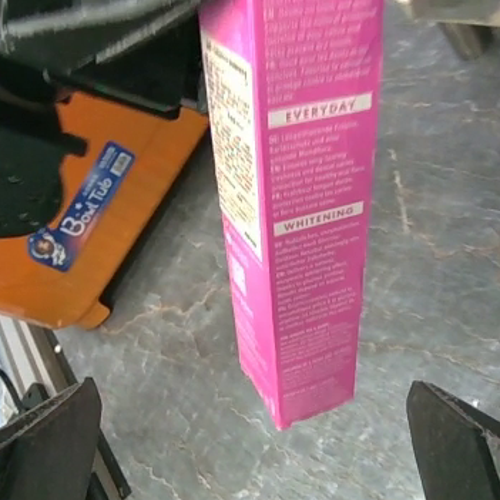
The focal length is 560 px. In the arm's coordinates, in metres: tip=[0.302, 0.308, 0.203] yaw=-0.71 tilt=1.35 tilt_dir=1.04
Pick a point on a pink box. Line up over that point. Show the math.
Pink box: pixel (289, 42)
Where the gripper would land: (484, 475)
Gap right in the image ≈ 0.042 m, after correcting for the viewing angle (in raw pixels, the point is left of the landing spot)
Gap up in the image ≈ 0.064 m
Image right, in the arm's axes = (cos(yaw), sin(yaw)) = (cos(-0.71), sin(-0.71)) = (0.758, -0.652)
Image up, in the arm's axes = (-sin(yaw), cos(yaw)) = (0.652, 0.758)
Move = gap right · image right + gap up · image up = 0.042 · (0.758, -0.652) + 0.064 · (0.652, 0.758) = (0.074, 0.021) m
Goal = tip + move = (0.302, 0.308) + (0.074, 0.021) = (0.376, 0.329) m
Distance to move = √(0.074² + 0.021²) = 0.077 m
Lined up to begin with (within 0.02 m)? 0.077 ≥ 0.02, so no
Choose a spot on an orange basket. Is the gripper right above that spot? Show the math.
Orange basket: pixel (46, 277)
Where the gripper would land: (484, 475)
Gap right in the image ≈ -0.316 m
Gap up in the image ≈ 0.190 m
Image right, in the arm's axes = (cos(yaw), sin(yaw)) = (cos(-0.71), sin(-0.71)) = (0.758, -0.652)
Image up, in the arm's axes = (-sin(yaw), cos(yaw)) = (0.652, 0.758)
Move = gap right · image right + gap up · image up = -0.316 · (0.758, -0.652) + 0.190 · (0.652, 0.758) = (-0.116, 0.350) m
Goal = tip + move = (0.302, 0.308) + (-0.116, 0.350) = (0.186, 0.658) m
Distance to move = √((-0.116)² + 0.350²) = 0.369 m
Lined up (within 0.02 m)? 0.369 ≥ 0.02, so no
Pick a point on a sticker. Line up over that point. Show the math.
Sticker: pixel (56, 247)
Where the gripper would land: (484, 475)
Gap right in the image ≈ -0.293 m
Gap up in the image ≈ 0.207 m
Image right, in the arm's axes = (cos(yaw), sin(yaw)) = (cos(-0.71), sin(-0.71)) = (0.758, -0.652)
Image up, in the arm's axes = (-sin(yaw), cos(yaw)) = (0.652, 0.758)
Move = gap right · image right + gap up · image up = -0.293 · (0.758, -0.652) + 0.207 · (0.652, 0.758) = (-0.087, 0.348) m
Goal = tip + move = (0.302, 0.308) + (-0.087, 0.348) = (0.215, 0.656) m
Distance to move = √((-0.087)² + 0.348²) = 0.359 m
Lined up to begin with (within 0.02 m)? 0.359 ≥ 0.02, so no
